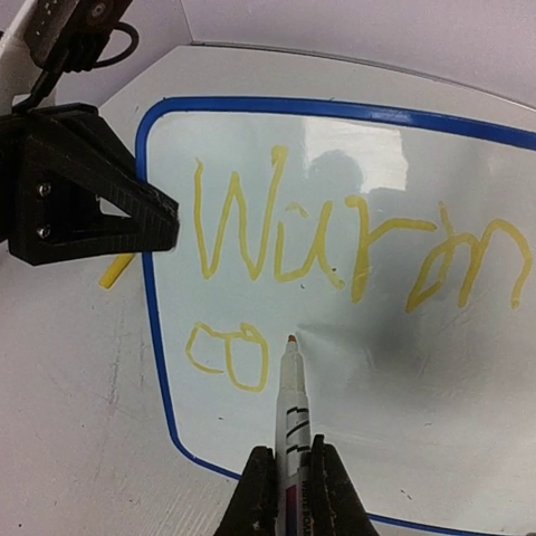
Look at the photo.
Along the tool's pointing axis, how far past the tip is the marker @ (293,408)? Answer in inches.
0.6
